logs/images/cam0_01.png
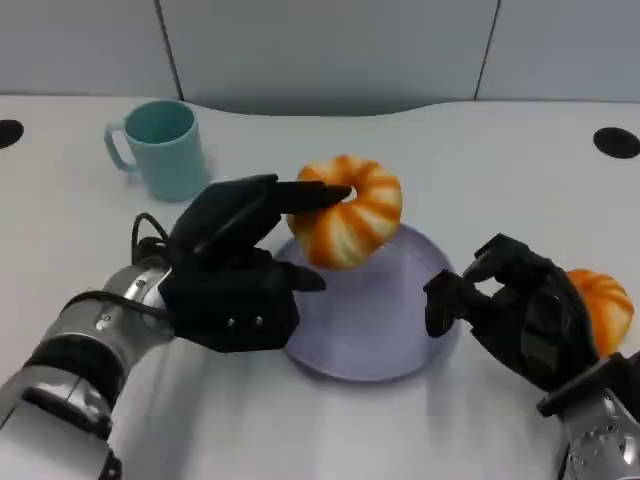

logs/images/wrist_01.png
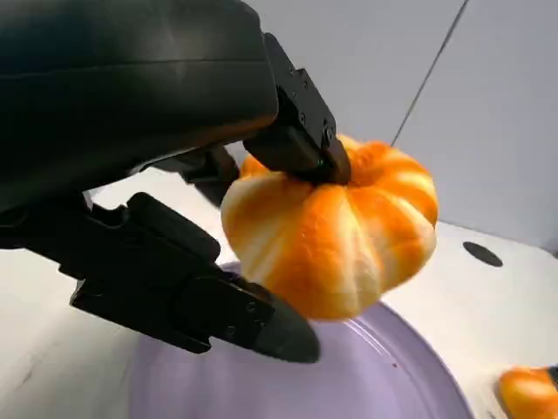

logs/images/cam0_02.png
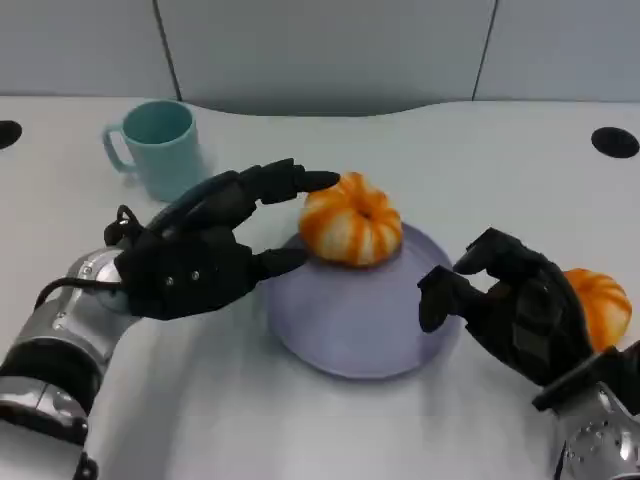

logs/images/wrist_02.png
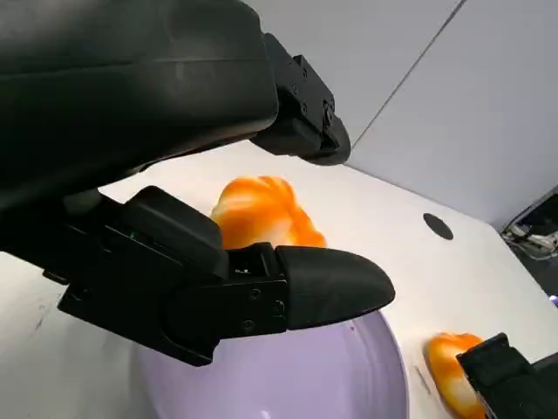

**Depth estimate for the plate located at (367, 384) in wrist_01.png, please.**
Around 21.7 cm.

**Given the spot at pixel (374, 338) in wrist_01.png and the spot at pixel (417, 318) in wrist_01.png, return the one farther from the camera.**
The spot at pixel (417, 318) in wrist_01.png lies farther out.

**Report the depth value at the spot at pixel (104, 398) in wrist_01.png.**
17.4 cm, roughly.

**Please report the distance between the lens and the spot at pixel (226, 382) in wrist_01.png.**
Roughly 19.3 cm.

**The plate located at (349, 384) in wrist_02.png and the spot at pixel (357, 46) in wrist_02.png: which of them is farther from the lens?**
The spot at pixel (357, 46) in wrist_02.png is further.

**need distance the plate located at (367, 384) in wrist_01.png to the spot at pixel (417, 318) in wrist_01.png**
It comes to 10.5 cm.

